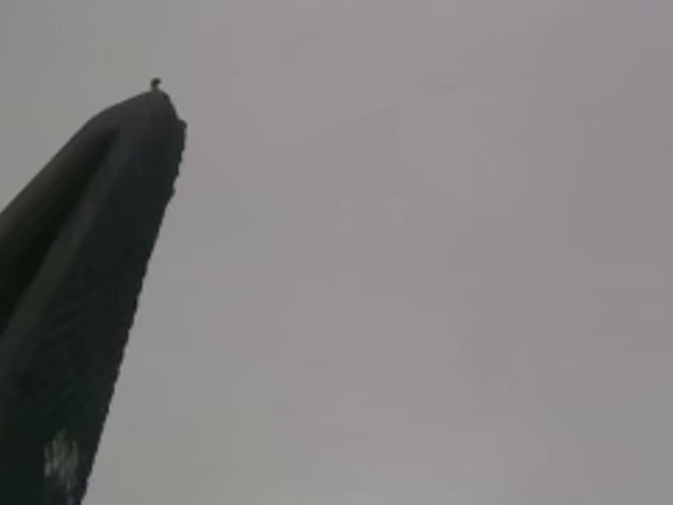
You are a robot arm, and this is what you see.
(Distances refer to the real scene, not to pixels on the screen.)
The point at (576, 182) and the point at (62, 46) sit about 23 cm from each other.
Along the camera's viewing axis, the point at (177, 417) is 27 cm out.
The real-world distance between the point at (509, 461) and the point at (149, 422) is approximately 10 cm.
